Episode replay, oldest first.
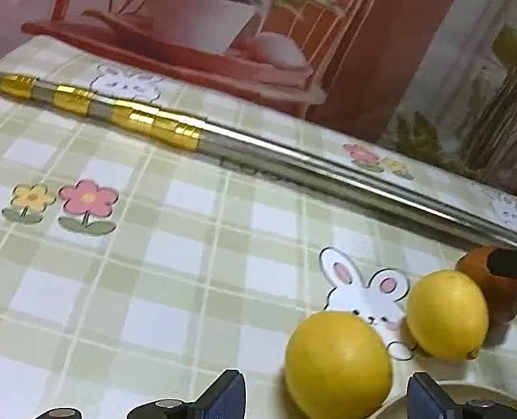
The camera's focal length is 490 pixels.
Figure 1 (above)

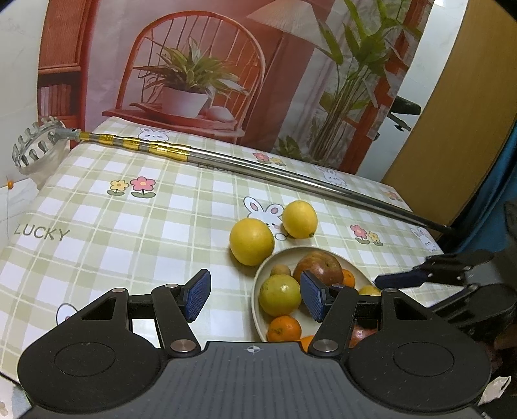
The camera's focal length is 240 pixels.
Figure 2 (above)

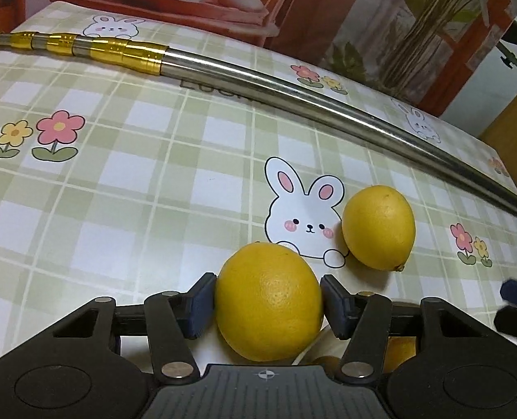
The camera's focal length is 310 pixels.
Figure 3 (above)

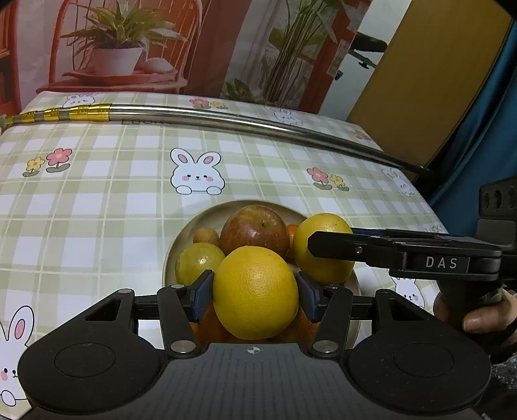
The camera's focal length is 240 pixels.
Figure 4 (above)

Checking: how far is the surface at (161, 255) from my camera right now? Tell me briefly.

I'd estimate 21.3 cm.

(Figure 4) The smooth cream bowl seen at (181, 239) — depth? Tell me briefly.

I'd say 20.4 cm.

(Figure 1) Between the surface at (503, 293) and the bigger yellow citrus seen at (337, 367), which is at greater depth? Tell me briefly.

The surface at (503, 293) is deeper.

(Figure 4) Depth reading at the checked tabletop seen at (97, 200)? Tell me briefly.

22.3 cm.

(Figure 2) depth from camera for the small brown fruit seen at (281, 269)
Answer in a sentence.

The small brown fruit seen at (281, 269) sits about 27.1 cm away.

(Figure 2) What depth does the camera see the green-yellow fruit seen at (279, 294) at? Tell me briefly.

Close to 22.5 cm.

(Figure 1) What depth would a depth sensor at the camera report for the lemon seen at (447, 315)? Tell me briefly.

Its depth is about 27.2 cm.

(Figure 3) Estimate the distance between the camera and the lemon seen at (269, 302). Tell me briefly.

Looks like 11.8 cm.

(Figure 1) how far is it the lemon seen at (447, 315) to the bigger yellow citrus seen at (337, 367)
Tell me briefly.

The distance is about 10.1 cm.

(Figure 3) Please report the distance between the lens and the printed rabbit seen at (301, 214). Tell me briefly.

Maybe 22.5 cm.

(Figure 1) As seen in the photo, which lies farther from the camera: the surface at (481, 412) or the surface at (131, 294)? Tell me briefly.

The surface at (131, 294) is further.

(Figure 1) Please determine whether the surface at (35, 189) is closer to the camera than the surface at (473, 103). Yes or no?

Yes.

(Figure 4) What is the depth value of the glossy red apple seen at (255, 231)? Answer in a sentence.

The glossy red apple seen at (255, 231) sits about 19.0 cm away.

